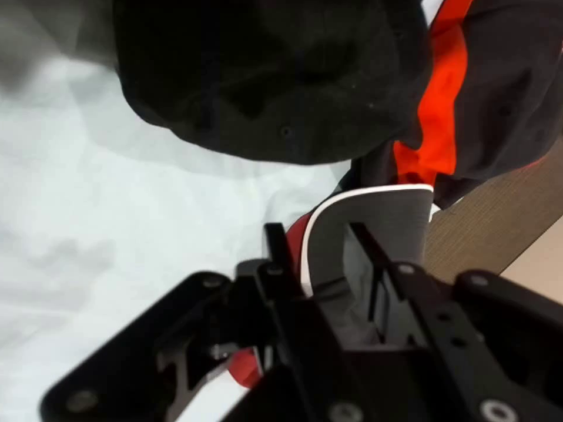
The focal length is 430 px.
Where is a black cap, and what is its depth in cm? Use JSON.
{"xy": [250, 61], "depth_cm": 20.0}
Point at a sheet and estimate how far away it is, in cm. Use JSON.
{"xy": [46, 209], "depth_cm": 29.2}
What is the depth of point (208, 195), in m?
0.338
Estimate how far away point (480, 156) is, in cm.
33.8
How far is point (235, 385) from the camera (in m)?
0.503
